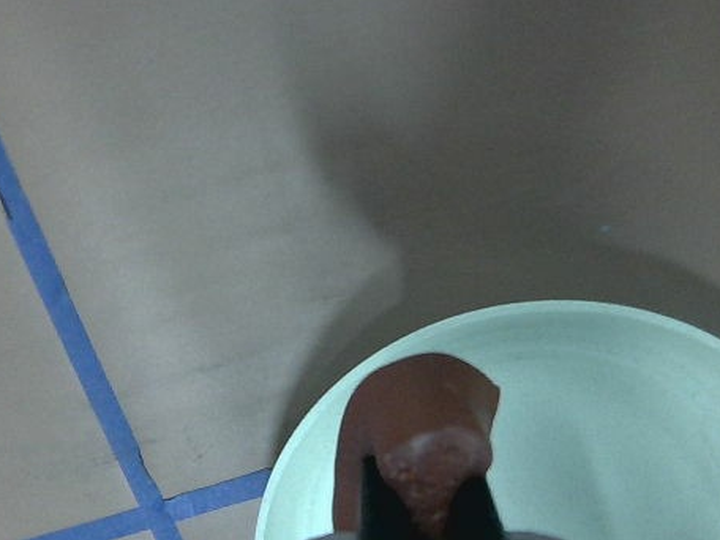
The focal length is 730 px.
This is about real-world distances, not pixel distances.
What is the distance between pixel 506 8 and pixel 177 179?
11.8 cm

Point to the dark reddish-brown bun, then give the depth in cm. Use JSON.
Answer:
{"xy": [414, 403], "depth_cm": 16.1}

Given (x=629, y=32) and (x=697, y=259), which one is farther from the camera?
(x=697, y=259)

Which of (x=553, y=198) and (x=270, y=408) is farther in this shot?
(x=270, y=408)

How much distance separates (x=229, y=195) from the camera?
0.792 ft

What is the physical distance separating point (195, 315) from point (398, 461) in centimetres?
12.6

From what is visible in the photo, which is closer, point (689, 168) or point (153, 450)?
point (689, 168)

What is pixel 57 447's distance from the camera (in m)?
0.27

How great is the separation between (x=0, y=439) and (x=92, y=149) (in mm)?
117

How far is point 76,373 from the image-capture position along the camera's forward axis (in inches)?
10.39

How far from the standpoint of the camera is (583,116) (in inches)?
9.00

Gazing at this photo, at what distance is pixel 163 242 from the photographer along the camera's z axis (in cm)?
24.7

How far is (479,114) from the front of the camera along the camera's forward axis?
230 millimetres

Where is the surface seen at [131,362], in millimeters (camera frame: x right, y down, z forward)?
(-81, 33, 262)

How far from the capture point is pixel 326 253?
0.808 ft

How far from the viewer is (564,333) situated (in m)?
0.24

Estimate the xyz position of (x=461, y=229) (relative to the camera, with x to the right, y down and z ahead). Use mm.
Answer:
(34, -13, 242)

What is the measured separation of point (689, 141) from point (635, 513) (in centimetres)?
13.5
